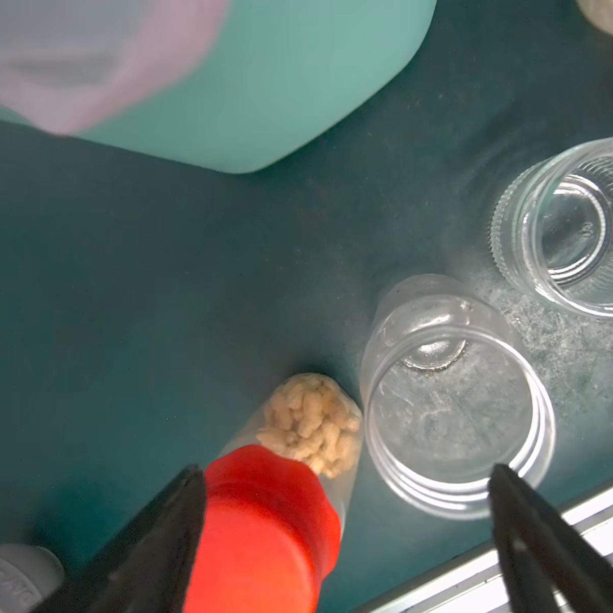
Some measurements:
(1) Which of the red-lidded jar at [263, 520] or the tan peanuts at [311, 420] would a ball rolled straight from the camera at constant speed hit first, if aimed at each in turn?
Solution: the red-lidded jar
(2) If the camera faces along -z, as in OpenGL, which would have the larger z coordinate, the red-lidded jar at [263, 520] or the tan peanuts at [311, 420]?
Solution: the red-lidded jar
